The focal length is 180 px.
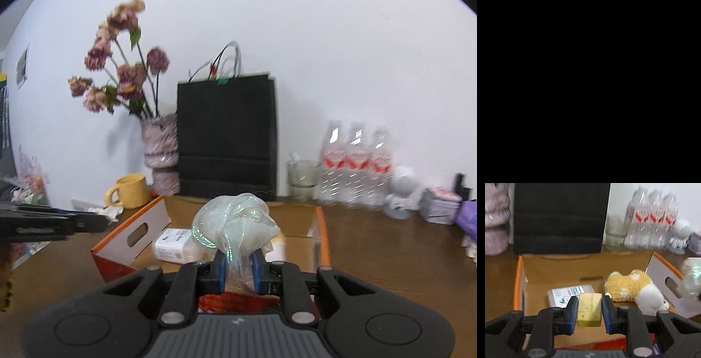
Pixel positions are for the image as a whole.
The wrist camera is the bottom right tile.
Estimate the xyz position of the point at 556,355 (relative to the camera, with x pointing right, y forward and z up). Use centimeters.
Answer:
(-1.3, 6.1, -3.1)

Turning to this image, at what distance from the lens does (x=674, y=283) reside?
1.270 feet

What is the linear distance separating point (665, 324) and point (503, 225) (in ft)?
1.710

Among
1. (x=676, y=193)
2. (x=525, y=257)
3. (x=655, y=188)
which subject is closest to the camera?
(x=525, y=257)

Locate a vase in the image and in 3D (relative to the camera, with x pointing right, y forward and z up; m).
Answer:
(488,219), at (-0.280, 0.414, 0.132)

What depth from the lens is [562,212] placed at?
46.4 cm

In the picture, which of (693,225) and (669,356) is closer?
(669,356)

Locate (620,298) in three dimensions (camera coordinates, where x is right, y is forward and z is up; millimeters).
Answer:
(54, 361, -57)

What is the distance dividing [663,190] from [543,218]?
1.486 ft

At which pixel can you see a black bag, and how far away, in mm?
(562, 200), 447 mm

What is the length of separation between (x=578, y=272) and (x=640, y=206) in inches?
12.85

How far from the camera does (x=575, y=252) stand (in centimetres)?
52.9

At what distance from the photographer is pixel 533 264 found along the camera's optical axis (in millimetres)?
379

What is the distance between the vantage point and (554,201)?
1.457 ft

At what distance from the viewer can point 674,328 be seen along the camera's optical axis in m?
0.077

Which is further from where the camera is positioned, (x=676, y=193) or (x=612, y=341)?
(x=676, y=193)

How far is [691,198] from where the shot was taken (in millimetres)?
638

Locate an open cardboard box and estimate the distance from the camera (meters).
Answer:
[517,287], 0.273 meters

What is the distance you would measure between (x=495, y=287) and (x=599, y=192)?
0.353 metres

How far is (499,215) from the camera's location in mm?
431
